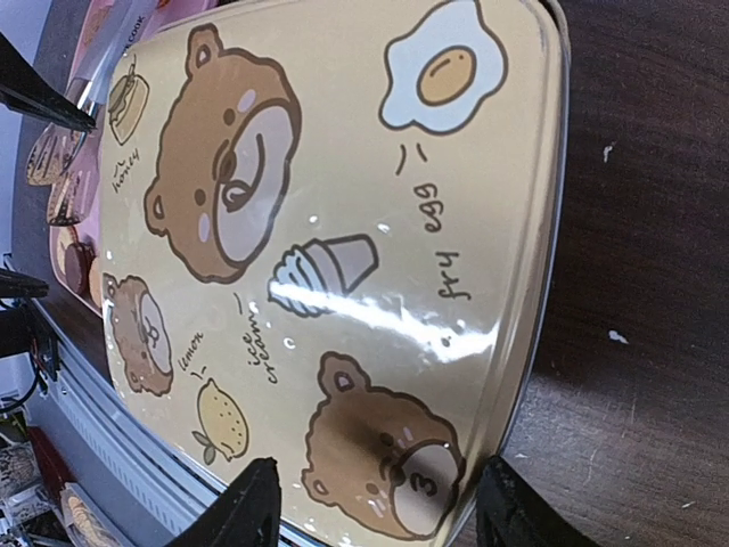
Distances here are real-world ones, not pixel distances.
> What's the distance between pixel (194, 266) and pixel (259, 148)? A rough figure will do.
The distance is about 50 mm.
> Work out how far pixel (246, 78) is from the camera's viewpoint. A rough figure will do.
The depth is 106 mm.
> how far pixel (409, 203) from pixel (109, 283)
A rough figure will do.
I get 153 mm.
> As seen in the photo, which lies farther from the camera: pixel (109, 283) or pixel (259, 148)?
Looks like pixel (109, 283).
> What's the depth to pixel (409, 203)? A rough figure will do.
Pixel (409, 203) sits about 89 mm away.
